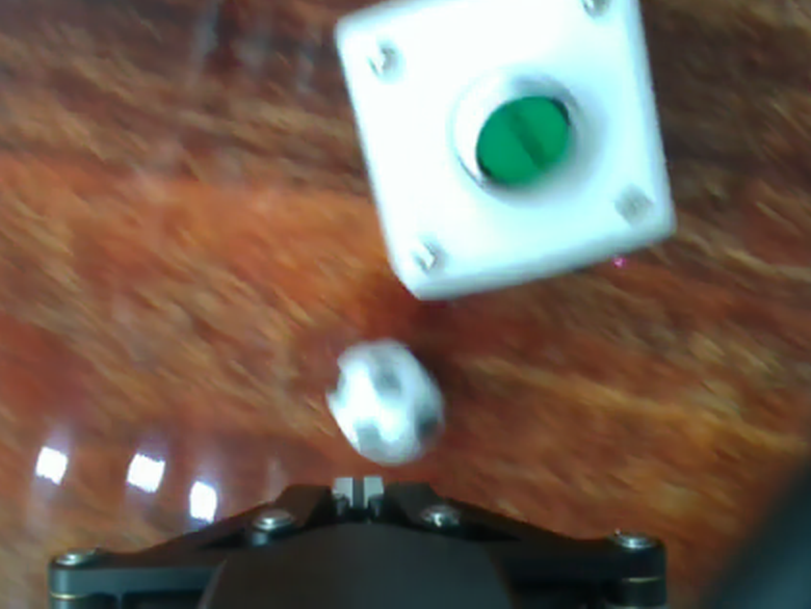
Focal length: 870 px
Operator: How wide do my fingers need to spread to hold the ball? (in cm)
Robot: 4.3
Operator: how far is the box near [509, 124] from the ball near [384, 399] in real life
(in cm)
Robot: 11.5
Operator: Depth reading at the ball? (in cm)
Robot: 28.2
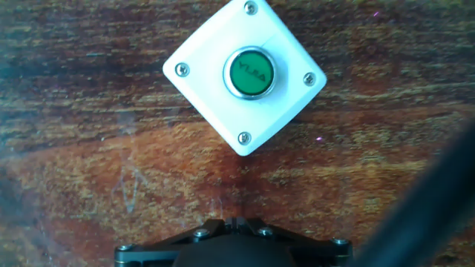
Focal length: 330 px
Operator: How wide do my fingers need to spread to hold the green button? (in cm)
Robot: 2.4
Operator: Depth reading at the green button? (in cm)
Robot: 18.0
